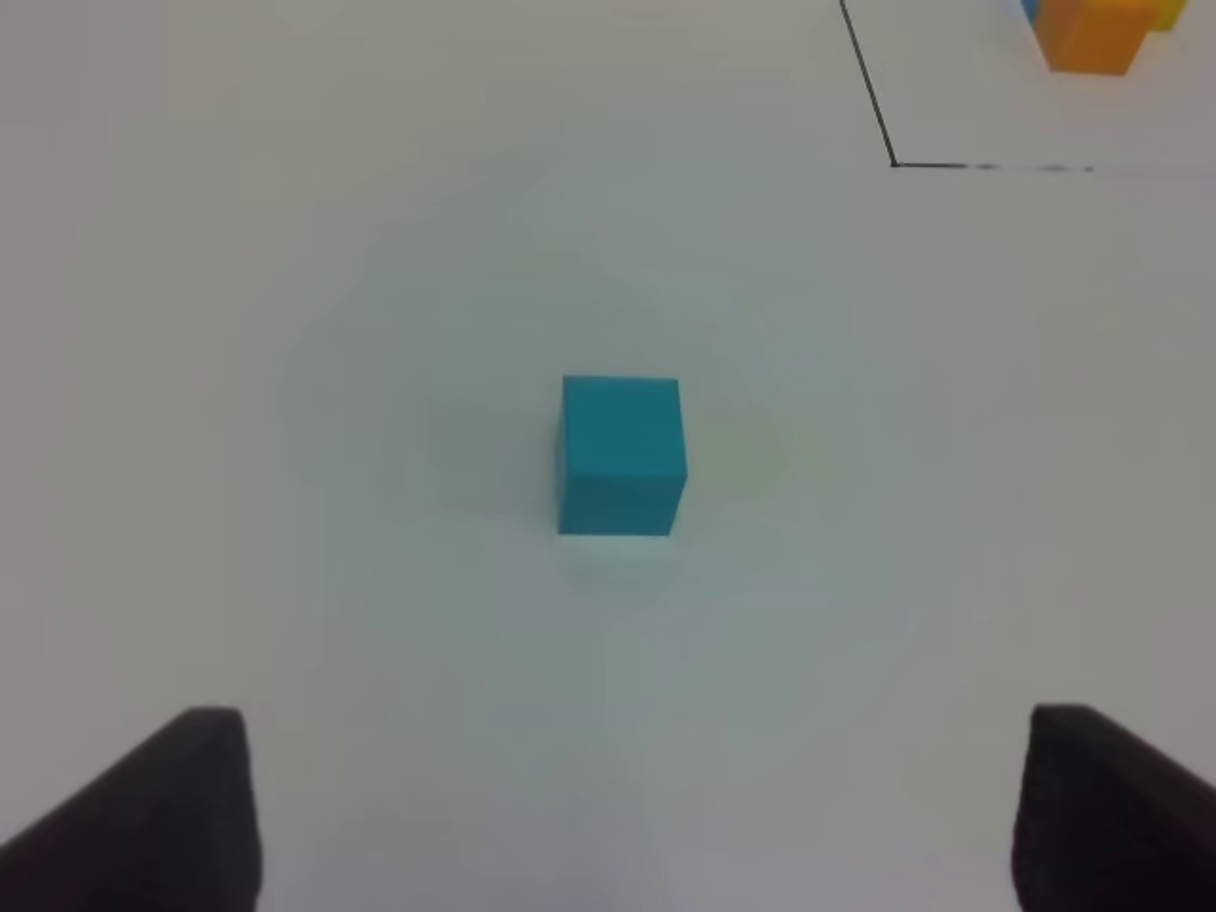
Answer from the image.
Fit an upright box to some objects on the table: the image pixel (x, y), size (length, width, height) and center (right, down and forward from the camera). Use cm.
- blue block: [622, 468], [4.1, 3.9, 4.0], [0.2, 0.2, 39.0] cm

